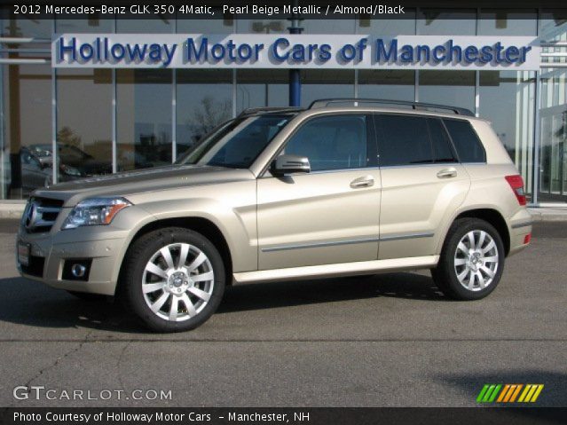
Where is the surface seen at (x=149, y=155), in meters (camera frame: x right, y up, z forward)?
(-3.36, 1.42, 17.66)

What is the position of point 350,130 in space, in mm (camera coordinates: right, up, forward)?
(592, 726, 6262)

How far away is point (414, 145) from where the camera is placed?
6.57m

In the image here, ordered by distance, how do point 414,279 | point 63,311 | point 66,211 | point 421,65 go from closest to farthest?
point 66,211 < point 63,311 < point 414,279 < point 421,65

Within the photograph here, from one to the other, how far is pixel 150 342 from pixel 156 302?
0.98 ft

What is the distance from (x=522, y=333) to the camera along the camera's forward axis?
5553mm

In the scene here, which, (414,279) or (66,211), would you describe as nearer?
(66,211)

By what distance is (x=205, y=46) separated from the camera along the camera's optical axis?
1632 centimetres

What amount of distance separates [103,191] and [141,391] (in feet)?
5.77

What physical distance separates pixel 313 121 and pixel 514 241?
2397 millimetres

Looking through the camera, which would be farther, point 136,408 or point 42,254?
point 42,254

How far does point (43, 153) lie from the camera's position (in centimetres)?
1777

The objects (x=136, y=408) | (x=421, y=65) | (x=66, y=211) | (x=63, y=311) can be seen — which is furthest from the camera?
(x=421, y=65)

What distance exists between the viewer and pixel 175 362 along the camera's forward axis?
4.69m

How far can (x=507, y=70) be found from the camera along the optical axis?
55.3 ft

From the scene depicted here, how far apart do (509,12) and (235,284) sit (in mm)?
14597

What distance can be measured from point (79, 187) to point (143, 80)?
12.7 metres

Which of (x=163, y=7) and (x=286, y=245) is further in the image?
(x=163, y=7)

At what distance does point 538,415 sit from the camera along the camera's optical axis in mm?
3846

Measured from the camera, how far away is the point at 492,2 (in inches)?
683

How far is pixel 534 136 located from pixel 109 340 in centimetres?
1471

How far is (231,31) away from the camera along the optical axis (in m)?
17.9

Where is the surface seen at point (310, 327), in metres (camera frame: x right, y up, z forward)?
(0.22, -0.93, 5.70)
